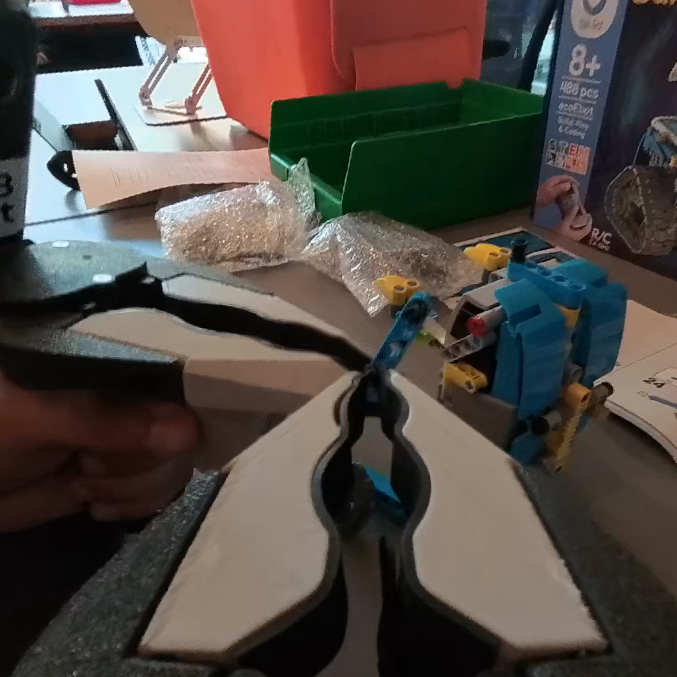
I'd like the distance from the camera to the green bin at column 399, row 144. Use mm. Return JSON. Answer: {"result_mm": 478}
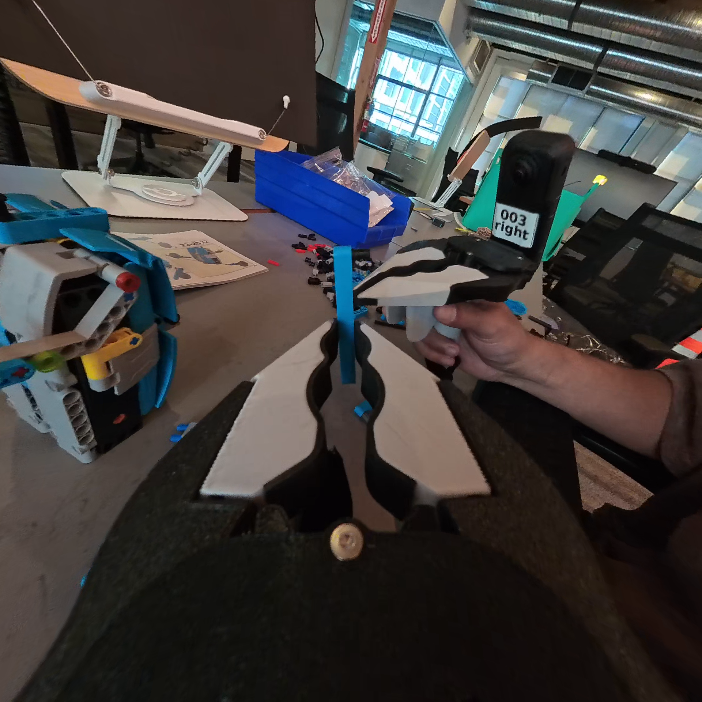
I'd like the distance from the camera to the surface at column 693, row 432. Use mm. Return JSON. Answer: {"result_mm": 265}
